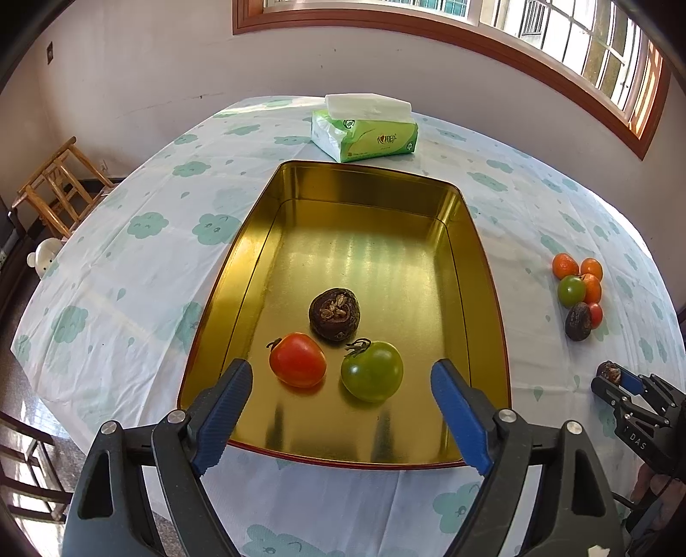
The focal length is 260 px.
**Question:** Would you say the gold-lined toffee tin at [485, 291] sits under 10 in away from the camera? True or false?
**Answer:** true

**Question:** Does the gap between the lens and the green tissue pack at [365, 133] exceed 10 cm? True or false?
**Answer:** true

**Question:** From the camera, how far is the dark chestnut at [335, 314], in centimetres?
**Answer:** roughly 17.3 cm

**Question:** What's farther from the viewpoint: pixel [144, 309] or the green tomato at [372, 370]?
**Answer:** pixel [144, 309]

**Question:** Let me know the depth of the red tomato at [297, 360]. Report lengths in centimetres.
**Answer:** roughly 14.7 cm

